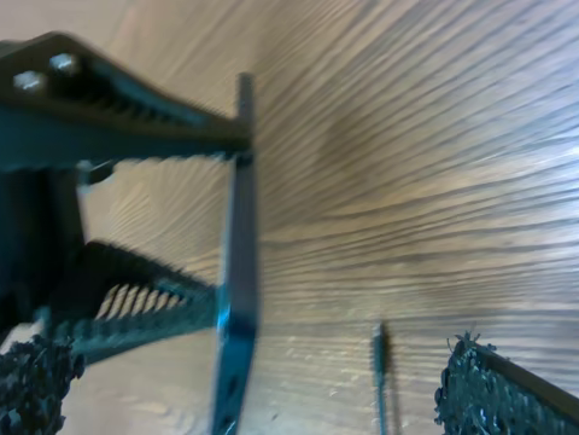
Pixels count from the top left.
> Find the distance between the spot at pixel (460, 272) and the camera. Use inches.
8.3 in from the camera.
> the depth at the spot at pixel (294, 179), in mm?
297 mm.
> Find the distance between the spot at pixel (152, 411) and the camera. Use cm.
About 49.5 cm.
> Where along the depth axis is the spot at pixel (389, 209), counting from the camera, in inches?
About 9.4 in from the camera.
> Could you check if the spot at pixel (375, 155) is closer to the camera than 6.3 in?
nope
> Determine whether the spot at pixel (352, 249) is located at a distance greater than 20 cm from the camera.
yep
